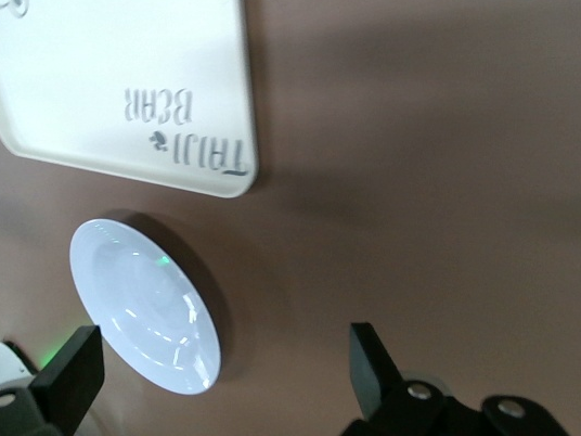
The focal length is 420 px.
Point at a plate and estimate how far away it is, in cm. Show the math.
Pixel: (150, 311)
Opposite edges: (83, 225), (206, 389)
Size in pixels = √((206 - 83)² + (389 - 225)²) = 205 px
True size ≈ 21.4 cm
Distance = focal length · true size / size in pixels = 420 · 21.4 / 205 = 43.8 cm
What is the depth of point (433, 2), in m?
0.221
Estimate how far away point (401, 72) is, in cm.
24.3
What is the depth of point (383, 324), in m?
0.319
